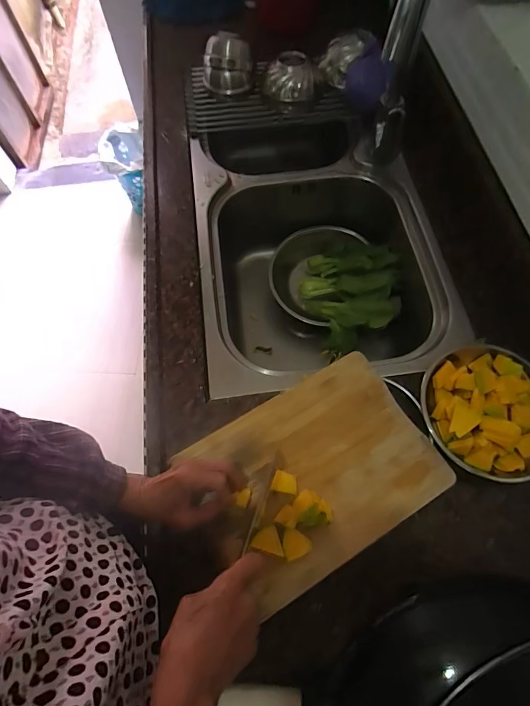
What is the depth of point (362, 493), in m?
0.487
